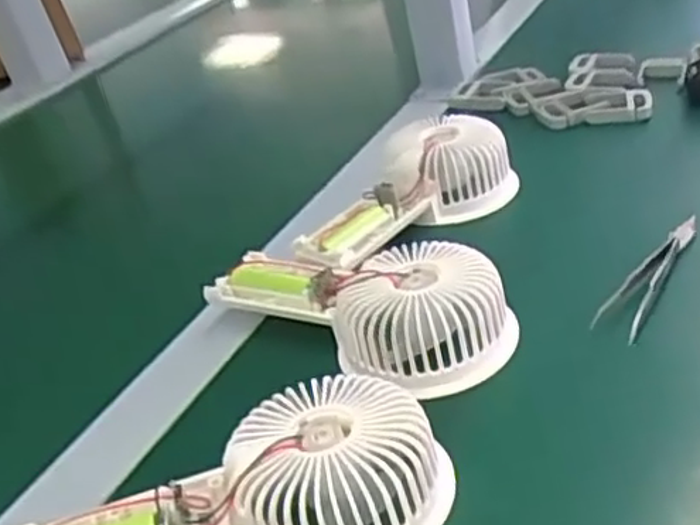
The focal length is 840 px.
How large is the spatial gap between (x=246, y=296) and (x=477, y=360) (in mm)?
138

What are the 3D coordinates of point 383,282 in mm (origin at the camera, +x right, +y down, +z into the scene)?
(18, 10, 408)

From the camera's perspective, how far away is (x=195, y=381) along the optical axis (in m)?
0.453

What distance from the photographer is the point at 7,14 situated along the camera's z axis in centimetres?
101.6

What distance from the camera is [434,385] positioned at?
0.388 meters

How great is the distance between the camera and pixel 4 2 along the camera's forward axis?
1.019m

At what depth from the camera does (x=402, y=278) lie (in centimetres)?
41.1

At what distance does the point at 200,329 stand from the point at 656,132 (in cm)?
35.2

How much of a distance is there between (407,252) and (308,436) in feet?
0.429

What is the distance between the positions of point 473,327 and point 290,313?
0.103 m

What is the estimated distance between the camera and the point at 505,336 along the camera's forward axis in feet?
1.303

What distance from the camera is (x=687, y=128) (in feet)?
1.953

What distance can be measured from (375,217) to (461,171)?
67 mm

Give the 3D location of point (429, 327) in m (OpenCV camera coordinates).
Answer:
(0.037, 0.030, 0.388)

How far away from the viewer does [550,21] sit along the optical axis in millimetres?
1026

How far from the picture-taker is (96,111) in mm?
1007

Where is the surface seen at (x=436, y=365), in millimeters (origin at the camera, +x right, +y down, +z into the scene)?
(40, 48, 388)
